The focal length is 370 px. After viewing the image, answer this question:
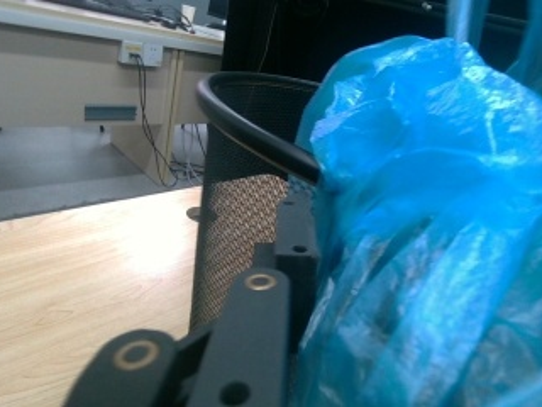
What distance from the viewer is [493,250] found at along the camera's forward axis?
72 mm

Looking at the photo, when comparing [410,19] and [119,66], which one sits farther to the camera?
[119,66]

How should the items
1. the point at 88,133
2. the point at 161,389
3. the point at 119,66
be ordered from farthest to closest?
the point at 88,133, the point at 119,66, the point at 161,389

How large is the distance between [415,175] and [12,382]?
35.3 cm

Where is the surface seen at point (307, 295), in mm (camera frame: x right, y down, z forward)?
(7, 19, 75)

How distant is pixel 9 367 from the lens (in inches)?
12.11

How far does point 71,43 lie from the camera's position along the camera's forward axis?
129.6cm

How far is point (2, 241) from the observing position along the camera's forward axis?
435 mm

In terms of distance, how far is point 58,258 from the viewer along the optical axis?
431 millimetres

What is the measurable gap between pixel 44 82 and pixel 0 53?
144mm

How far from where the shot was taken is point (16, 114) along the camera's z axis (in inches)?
51.52

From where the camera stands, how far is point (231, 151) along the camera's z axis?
0.15 m

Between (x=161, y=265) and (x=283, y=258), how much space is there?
41.7cm

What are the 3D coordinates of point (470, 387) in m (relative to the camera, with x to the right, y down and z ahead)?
(0.037, 0.034, 0.066)

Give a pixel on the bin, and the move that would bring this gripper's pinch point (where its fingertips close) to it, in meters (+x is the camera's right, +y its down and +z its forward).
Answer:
(243, 204), offset (-0.025, -0.007, 0.046)

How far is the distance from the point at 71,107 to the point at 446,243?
1.59m

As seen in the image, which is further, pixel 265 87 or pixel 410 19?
pixel 410 19

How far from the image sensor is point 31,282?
15.37 inches

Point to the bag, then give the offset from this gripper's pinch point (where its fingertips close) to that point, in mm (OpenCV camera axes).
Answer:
(473,238), offset (28, 0, -39)
